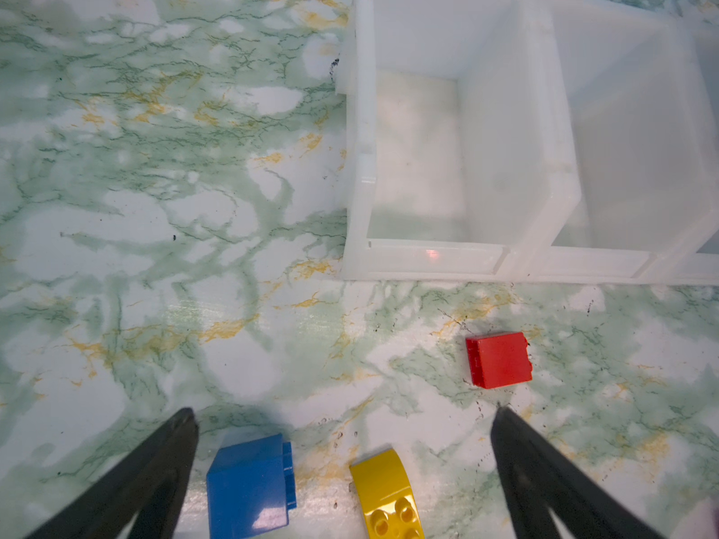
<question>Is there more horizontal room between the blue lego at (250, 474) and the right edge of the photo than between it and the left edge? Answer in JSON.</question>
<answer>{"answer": "yes"}</answer>
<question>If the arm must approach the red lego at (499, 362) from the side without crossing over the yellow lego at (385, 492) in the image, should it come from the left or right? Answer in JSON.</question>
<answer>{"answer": "right"}</answer>
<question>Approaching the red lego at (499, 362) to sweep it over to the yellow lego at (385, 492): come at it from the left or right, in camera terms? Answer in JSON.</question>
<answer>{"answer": "right"}</answer>
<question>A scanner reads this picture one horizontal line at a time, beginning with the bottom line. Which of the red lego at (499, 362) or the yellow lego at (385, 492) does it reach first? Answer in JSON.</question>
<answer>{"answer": "the yellow lego"}</answer>
